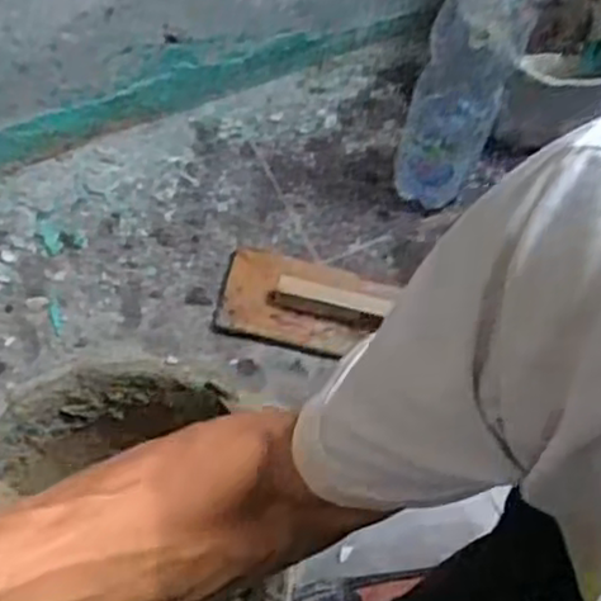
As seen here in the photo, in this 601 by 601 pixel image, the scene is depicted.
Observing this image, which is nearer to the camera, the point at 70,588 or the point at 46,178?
the point at 70,588

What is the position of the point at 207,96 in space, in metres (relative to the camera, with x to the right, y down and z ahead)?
(-0.108, -0.235, 1.065)

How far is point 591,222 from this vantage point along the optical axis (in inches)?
10.96

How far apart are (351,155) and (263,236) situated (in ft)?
0.475

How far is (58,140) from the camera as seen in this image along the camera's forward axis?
101.7 centimetres

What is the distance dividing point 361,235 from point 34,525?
0.665m

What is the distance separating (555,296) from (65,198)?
2.650 ft

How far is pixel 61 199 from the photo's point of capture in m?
1.012

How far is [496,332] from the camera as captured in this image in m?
0.319

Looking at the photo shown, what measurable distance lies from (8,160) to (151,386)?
38.5 cm

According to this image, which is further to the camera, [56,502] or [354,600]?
[354,600]

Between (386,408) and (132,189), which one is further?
(132,189)

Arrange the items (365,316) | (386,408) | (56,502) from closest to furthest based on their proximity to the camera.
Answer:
1. (386,408)
2. (56,502)
3. (365,316)

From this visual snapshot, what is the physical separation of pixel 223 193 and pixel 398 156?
8.06 inches

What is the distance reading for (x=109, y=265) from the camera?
0.985m

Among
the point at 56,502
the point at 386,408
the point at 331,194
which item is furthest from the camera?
the point at 331,194

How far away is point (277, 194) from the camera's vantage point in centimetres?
103.8

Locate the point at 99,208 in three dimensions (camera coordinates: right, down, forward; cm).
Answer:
(-22.3, -10.2, 101.6)

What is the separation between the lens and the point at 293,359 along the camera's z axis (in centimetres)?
95.1

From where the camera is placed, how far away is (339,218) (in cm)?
103.2

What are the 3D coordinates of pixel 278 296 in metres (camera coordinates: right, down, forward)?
(-0.023, -0.004, 0.953)

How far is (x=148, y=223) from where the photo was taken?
101.6 cm

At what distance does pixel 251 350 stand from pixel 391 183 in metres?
0.261
